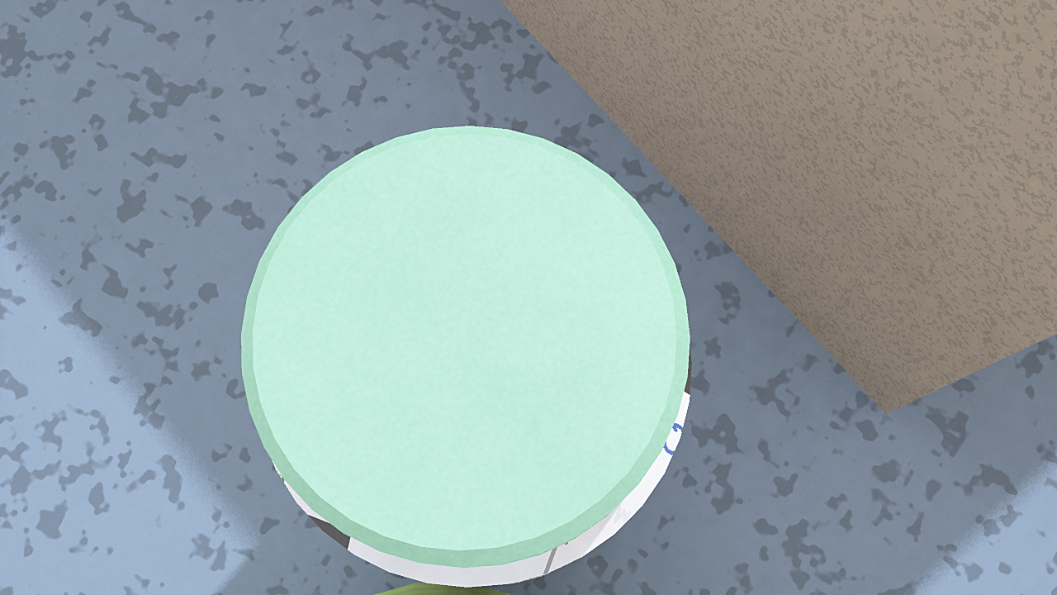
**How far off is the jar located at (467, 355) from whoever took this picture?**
15.2 cm

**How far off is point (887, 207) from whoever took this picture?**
22.2 cm

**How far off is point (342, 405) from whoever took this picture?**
15.1 cm

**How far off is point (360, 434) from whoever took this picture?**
15.0 cm

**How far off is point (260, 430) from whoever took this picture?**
15.2 cm

